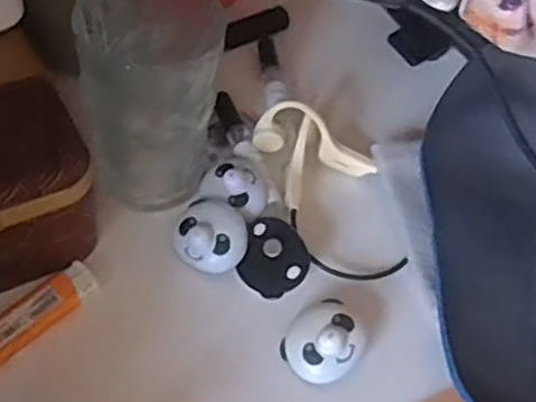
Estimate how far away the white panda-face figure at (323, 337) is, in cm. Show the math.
Edge pixels: (353, 313), (294, 374)
Actual size ≈ 4.6 cm
Size in pixels = √((353 - 294)² + (374 - 313)²) = 85 px
Focal length ≈ 730 px
Distance from the camera = focal length · actual size / size in pixels = 730 · 4.6 / 85 = 39.5 cm
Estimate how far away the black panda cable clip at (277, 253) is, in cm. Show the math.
Edge pixels: (271, 216), (271, 300)
Actual size ≈ 4.8 cm
Size in pixels = 300 - 216 = 84 px
Distance from the camera = focal length · actual size / size in pixels = 730 · 4.8 / 84 = 41.7 cm
